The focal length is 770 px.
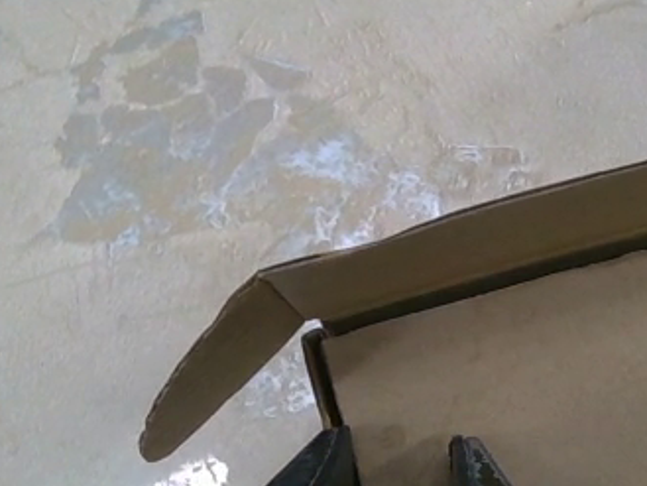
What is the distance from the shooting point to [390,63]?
0.899 ft

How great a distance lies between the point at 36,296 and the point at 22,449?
0.049 m

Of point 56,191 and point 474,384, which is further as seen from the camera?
point 56,191

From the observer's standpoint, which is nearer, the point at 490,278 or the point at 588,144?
the point at 490,278

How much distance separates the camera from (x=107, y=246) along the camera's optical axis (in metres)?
0.266

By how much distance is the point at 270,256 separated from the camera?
258 mm

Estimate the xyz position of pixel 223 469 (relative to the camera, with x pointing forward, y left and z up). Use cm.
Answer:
(23.9, 3.1, -7.0)

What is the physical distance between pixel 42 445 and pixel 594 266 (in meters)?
0.181

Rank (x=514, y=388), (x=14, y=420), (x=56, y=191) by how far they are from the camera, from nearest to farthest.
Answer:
1. (x=514, y=388)
2. (x=14, y=420)
3. (x=56, y=191)

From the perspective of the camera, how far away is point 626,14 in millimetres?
270

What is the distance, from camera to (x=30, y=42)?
0.292 m

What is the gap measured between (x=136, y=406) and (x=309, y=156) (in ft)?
0.324

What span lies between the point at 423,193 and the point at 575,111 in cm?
6.1

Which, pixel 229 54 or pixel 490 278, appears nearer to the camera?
pixel 490 278

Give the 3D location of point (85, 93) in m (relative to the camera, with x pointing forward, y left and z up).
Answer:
(0.283, 0.080, 0.050)

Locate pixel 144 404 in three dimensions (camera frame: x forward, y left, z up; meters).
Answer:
(0.248, 0.056, -0.051)

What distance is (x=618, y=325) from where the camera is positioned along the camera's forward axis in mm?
151

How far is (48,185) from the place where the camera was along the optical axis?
27.5 centimetres

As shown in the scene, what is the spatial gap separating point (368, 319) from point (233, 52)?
157 millimetres

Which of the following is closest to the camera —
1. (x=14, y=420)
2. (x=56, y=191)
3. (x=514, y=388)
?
(x=514, y=388)

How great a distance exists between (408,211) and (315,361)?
0.355 feet

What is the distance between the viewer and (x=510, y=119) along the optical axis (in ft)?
0.862

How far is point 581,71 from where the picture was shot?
265 millimetres
